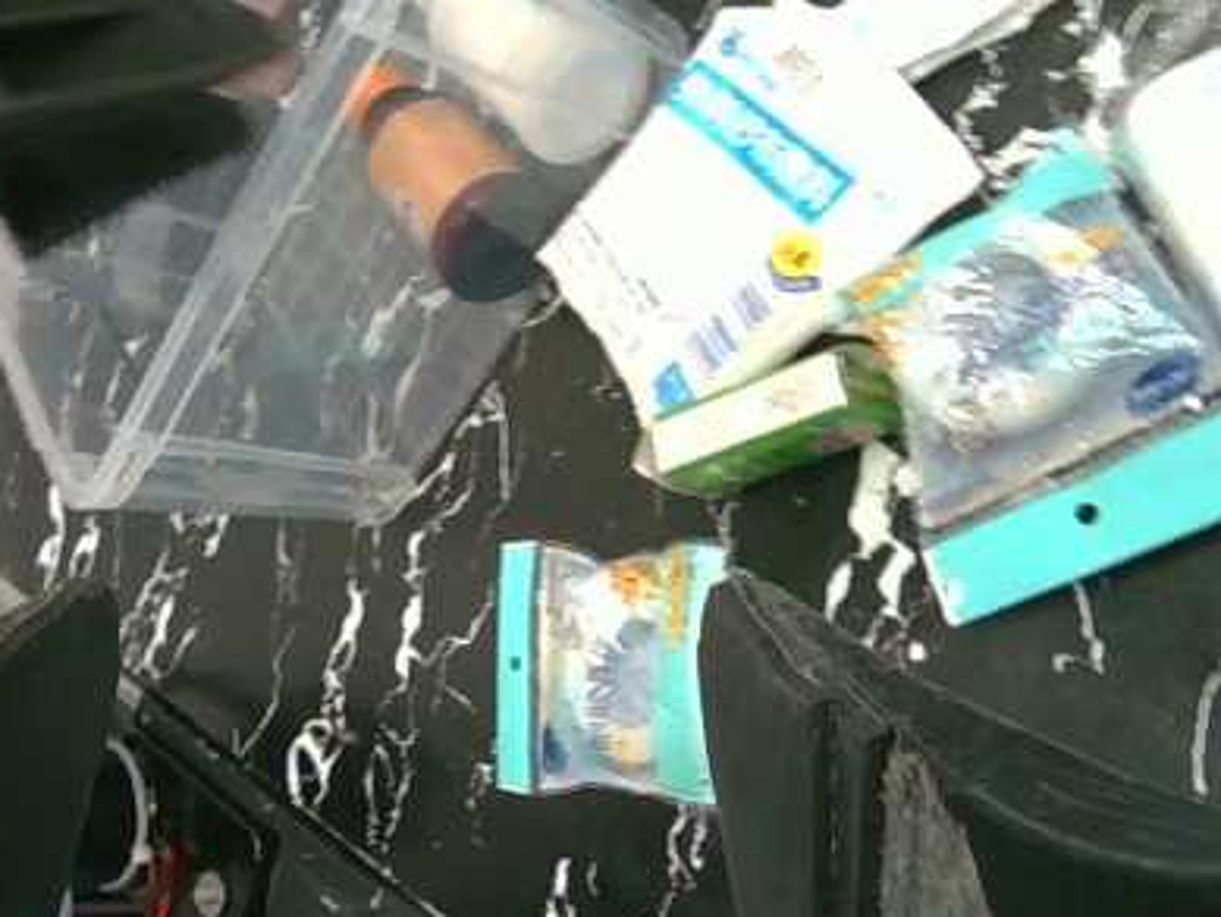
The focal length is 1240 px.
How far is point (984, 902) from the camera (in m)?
0.07
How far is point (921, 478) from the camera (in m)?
0.30
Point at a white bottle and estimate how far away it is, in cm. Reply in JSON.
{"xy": [550, 67], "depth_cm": 36.3}
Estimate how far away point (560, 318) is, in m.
0.41
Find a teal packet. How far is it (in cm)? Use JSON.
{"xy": [601, 639], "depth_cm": 36.0}
